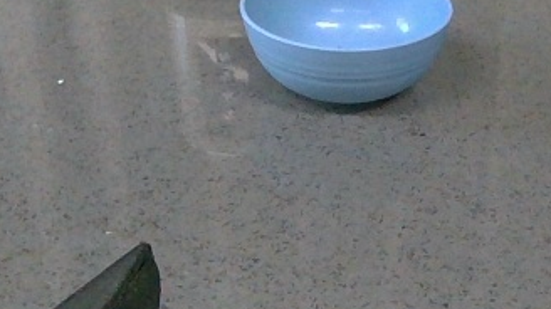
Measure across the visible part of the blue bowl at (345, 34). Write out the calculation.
Physical span ≈ 11.6 cm
Edges: (247, 34), (444, 34)
Apparent span = 444 - 247 = 197 px
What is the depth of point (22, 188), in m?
0.34
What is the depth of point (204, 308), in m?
0.28
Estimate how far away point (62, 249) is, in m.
0.31
